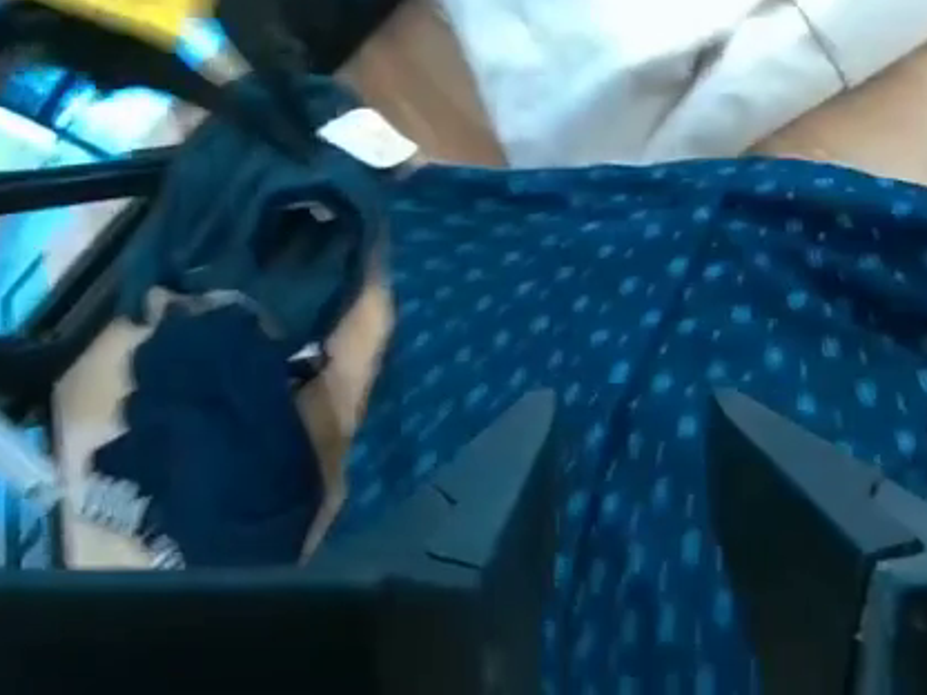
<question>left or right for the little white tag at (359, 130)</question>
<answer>left</answer>
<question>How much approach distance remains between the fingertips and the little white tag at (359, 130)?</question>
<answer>35.1 cm</answer>
